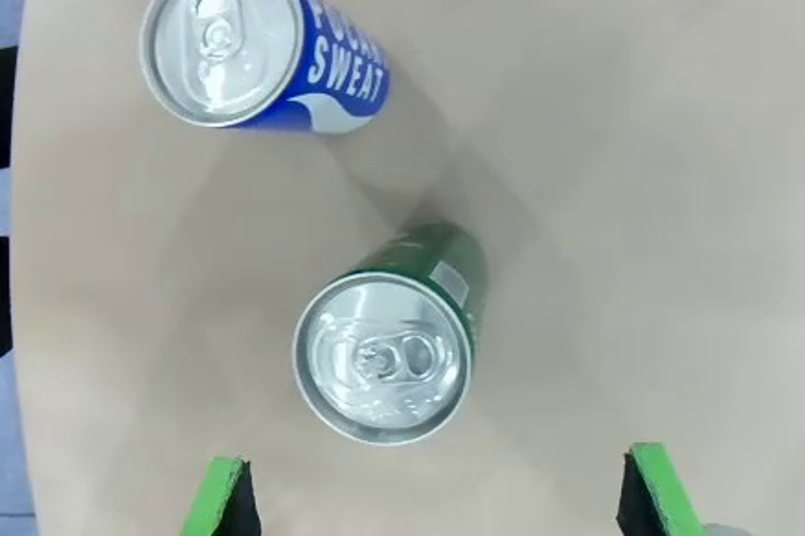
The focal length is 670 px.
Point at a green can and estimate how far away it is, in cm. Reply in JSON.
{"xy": [386, 342], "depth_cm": 18.6}
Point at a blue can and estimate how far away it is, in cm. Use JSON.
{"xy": [243, 48], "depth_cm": 17.6}
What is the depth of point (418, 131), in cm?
30.1
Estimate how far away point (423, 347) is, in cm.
18.6
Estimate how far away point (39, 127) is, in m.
0.321
